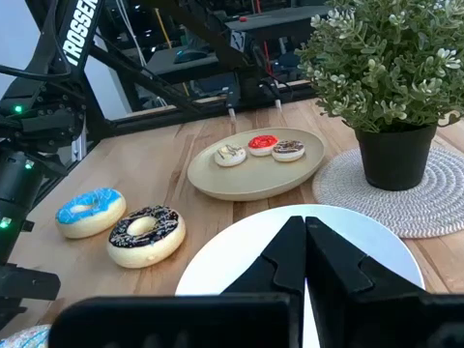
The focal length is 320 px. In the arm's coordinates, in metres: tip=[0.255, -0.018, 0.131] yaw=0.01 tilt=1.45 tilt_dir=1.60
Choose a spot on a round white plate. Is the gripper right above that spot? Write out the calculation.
Round white plate: pixel (216, 263)
Going straight down, the gripper lands: below the image
Error right in the image ≈ -0.090 m
Error up in the image ≈ 0.129 m
Image right, in the arm's axes = (cos(yaw), sin(yaw)) = (cos(0.01), sin(0.01)) = (1.000, 0.010)
Image up, in the arm's axes = (-sin(yaw), cos(yaw)) = (-0.010, 1.000)
Move = error right × image right + error up × image up = -0.090 × (1.000, 0.010) + 0.129 × (-0.010, 1.000) = (-0.091, 0.128) m
New position = tip + move = (0.255, -0.018) + (-0.091, 0.128) = (0.164, 0.110) m
Length of the move = √((-0.091)² + 0.128²) = 0.157 m
Lined up (within 0.02 m)? 0.157 ≥ 0.02, so no
